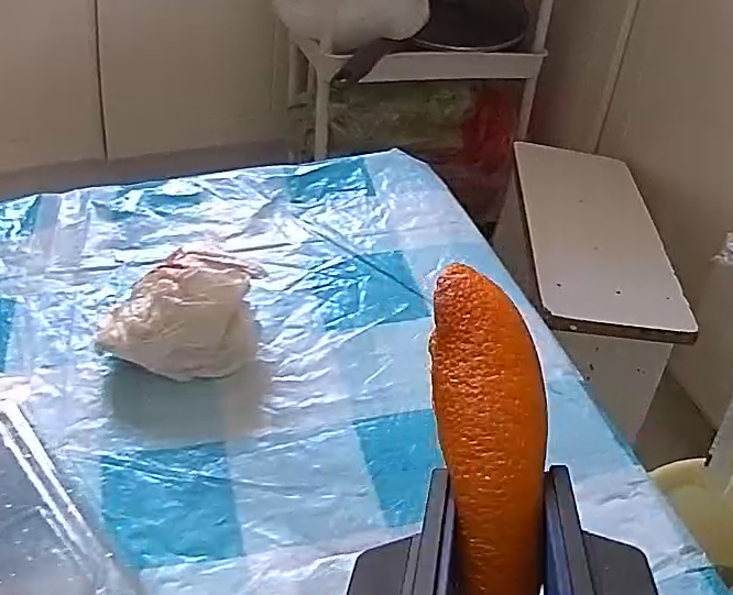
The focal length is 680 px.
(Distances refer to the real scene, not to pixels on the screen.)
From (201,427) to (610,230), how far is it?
0.603 metres

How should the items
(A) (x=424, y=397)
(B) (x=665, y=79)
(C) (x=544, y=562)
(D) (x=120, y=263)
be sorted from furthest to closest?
(B) (x=665, y=79)
(D) (x=120, y=263)
(A) (x=424, y=397)
(C) (x=544, y=562)

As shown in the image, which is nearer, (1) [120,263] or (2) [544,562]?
(2) [544,562]

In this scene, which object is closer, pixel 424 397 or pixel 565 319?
pixel 424 397

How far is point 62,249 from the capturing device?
37.1cm

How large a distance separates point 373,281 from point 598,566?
287 mm

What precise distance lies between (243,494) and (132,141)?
3.345 feet

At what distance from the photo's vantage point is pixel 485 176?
3.628 feet

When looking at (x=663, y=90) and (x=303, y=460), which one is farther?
(x=663, y=90)

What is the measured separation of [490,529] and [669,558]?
0.178 m

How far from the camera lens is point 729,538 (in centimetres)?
52.3

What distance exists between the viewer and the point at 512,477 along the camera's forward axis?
0.349ft

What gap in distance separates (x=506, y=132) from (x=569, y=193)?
29.9 cm

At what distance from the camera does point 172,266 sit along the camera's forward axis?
0.307 meters

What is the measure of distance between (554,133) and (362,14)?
0.420 m

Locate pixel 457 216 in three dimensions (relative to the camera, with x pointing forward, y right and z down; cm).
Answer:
(41.8, 5.6, -5.1)

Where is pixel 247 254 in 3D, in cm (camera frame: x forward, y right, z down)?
(37.9, -6.8, -2.4)

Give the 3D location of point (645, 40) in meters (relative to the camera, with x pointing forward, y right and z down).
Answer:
(0.839, 0.375, -0.365)

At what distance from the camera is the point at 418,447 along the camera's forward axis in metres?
0.284

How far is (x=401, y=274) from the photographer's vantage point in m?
0.372

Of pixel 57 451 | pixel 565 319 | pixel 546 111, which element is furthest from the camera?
pixel 546 111

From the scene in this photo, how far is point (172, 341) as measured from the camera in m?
0.291

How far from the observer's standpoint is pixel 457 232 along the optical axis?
0.405 meters
